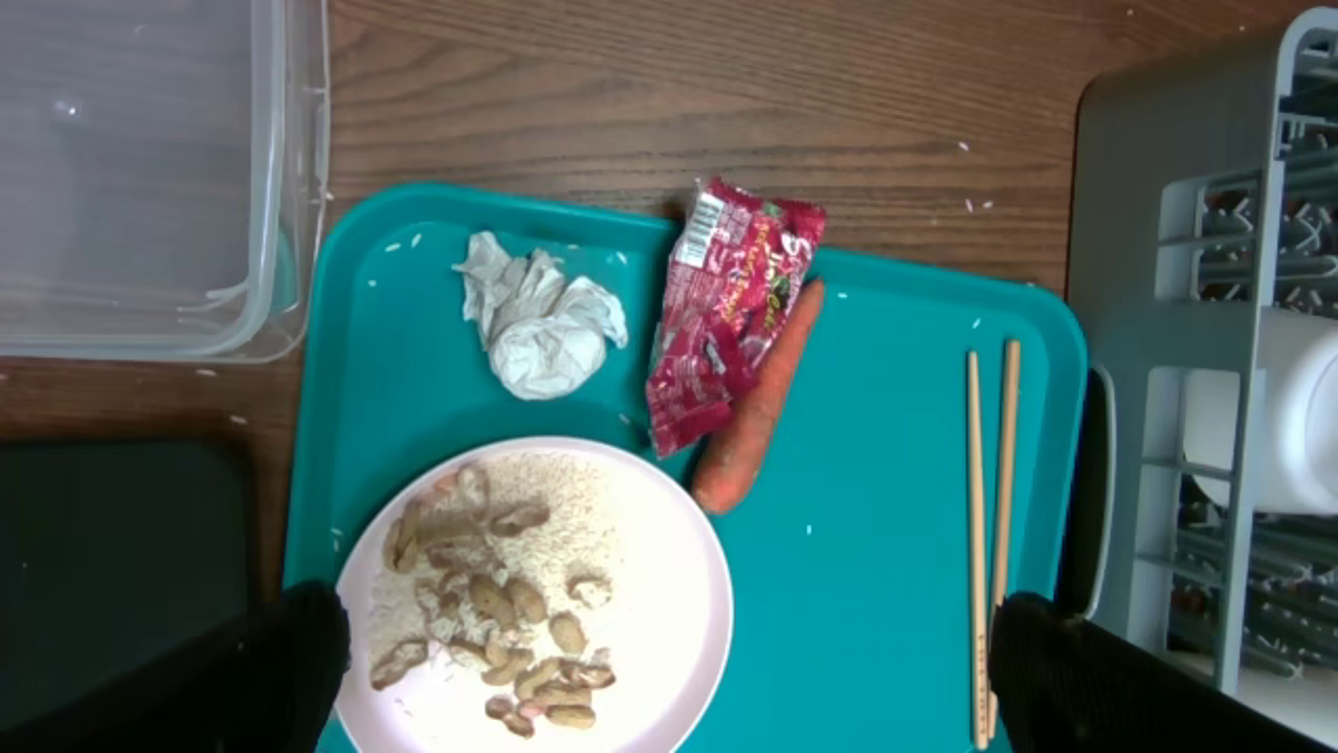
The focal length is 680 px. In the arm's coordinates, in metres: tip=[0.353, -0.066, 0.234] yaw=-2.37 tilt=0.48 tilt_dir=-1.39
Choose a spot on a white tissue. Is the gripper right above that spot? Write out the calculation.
White tissue: at (546, 321)
Going straight down, the gripper lands at: (528, 417)
Gap right in the picture: about 0.006 m
Gap up in the picture: about 0.046 m
Picture right, in the arm's axes = (cos(yaw), sin(yaw)) = (cos(-2.37), sin(-2.37)) = (-0.717, -0.697)
Picture up, in the arm's axes = (-sin(yaw), cos(yaw)) = (0.697, -0.717)
Move = gap right * picture right + gap up * picture up = 0.006 * (-0.717, -0.697) + 0.046 * (0.697, -0.717) = (0.028, -0.037) m
New position = tip + move = (0.353, -0.066) + (0.028, -0.037) = (0.381, -0.103) m
Distance to move = sqrt(0.028^2 + (-0.037)^2) = 0.046 m
Lined up (within 0.02 m)? 0.046 >= 0.02, so no
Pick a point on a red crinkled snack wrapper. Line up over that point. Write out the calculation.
Red crinkled snack wrapper: at (745, 247)
Going straight down, the gripper lands at: (528, 417)
Gap right in the picture: about 0.097 m
Gap up in the picture: about 0.081 m
Picture right, in the arm's axes = (cos(yaw), sin(yaw)) = (cos(-2.37), sin(-2.37)) = (-0.717, -0.697)
Picture up, in the arm's axes = (-sin(yaw), cos(yaw)) = (0.697, -0.717)
Move = gap right * picture right + gap up * picture up = 0.097 * (-0.717, -0.697) + 0.081 * (0.697, -0.717) = (-0.013, -0.126) m
New position = tip + move = (0.353, -0.066) + (-0.013, -0.126) = (0.340, -0.192) m
Distance to move = sqrt((-0.013)^2 + (-0.126)^2) = 0.127 m
Lined up already (within 0.02 m)? 0.127 >= 0.02, so no
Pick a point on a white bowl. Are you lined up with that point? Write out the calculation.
White bowl: at (410, 718)
Going straight down, the gripper lands at: (528, 417)
Gap right in the picture: about -0.056 m
Gap up in the picture: about -0.141 m
Picture right, in the arm's axes = (cos(yaw), sin(yaw)) = (cos(-2.37), sin(-2.37)) = (-0.717, -0.697)
Picture up, in the arm's axes = (-sin(yaw), cos(yaw)) = (0.697, -0.717)
Move = gap right * picture right + gap up * picture up = -0.056 * (-0.717, -0.697) + (-0.141) * (0.697, -0.717) = (-0.058, 0.140) m
New position = tip + move = (0.353, -0.066) + (-0.058, 0.140) = (0.295, 0.074) m
Distance to move = sqrt((-0.058)^2 + 0.140^2) = 0.152 m
Lined up (within 0.02 m)? 0.152 >= 0.02, so no
